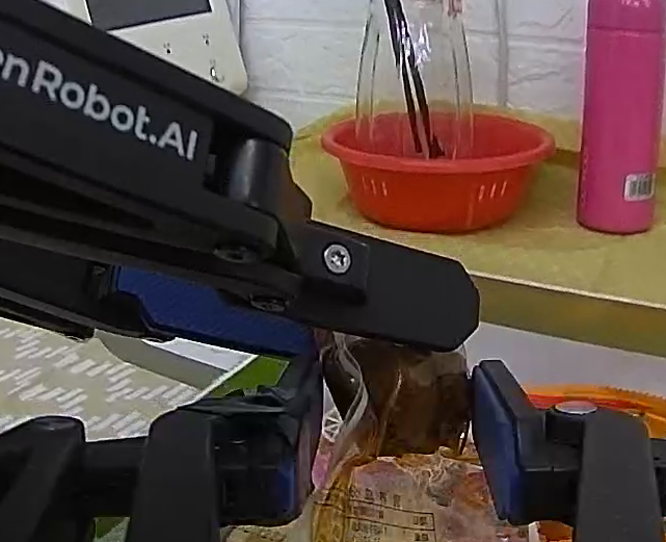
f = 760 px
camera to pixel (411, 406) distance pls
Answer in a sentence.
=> The depth is 13.7cm.
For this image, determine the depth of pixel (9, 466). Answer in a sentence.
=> The depth is 8.2cm.
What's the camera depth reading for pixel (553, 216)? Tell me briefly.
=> 61.7cm, roughly.
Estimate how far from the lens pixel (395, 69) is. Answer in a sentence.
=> It's 58.9cm away.
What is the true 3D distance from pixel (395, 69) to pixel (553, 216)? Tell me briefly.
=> 17.7cm
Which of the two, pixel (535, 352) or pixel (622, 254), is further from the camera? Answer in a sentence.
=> That's pixel (622, 254).
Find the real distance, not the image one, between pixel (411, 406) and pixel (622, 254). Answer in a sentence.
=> I get 44.4cm.
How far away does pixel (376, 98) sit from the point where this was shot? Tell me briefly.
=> About 60.0cm.
